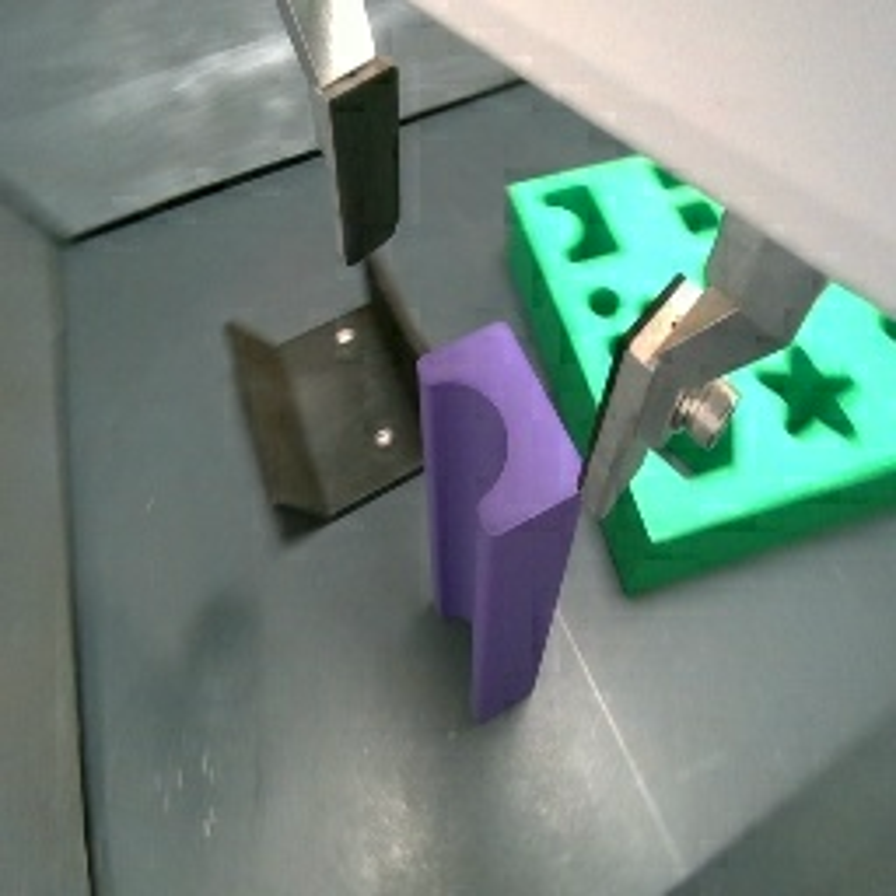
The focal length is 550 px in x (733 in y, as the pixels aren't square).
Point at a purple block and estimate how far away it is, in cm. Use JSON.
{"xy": [491, 558], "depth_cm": 17.0}
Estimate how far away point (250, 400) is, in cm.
33.5
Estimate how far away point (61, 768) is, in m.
0.263
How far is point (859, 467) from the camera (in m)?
0.286
